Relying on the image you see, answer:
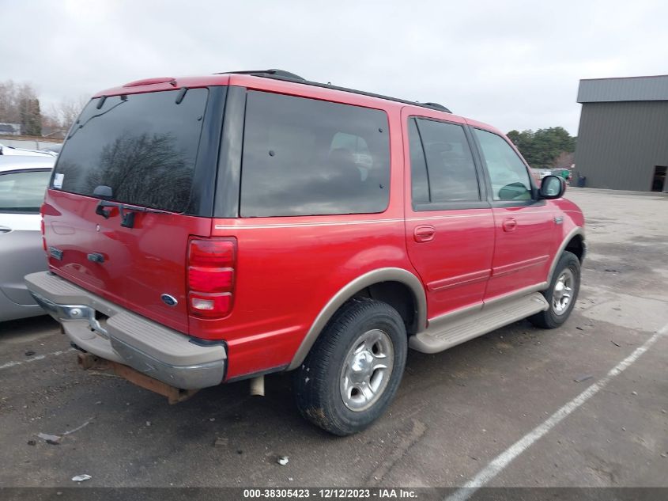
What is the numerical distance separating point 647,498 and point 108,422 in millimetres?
3141

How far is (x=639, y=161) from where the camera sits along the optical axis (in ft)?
134

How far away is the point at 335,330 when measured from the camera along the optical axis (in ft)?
9.09

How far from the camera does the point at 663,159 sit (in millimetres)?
39969

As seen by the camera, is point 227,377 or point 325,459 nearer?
point 227,377

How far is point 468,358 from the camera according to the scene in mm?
4359

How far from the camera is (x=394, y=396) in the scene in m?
3.21

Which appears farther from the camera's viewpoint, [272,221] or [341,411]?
[341,411]

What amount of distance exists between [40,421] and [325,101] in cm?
264

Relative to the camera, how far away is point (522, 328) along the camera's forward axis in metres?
5.18

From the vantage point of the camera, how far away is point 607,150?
140 feet

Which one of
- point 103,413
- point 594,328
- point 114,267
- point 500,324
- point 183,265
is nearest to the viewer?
point 183,265

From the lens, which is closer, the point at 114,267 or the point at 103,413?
the point at 114,267

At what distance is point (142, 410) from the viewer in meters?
3.25

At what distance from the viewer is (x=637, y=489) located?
2674mm

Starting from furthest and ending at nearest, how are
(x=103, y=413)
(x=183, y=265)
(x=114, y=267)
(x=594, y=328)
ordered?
1. (x=594, y=328)
2. (x=103, y=413)
3. (x=114, y=267)
4. (x=183, y=265)

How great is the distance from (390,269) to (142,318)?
141 cm

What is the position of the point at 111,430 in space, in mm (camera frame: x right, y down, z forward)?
(-1370, 1107, 3006)

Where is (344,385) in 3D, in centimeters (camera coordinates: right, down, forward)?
(6, 80, 290)

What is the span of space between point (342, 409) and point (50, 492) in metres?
1.56

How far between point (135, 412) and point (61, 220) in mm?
1330

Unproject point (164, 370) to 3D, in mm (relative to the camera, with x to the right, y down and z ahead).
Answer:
(-788, 557, 2268)

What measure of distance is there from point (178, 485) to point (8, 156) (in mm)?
3852
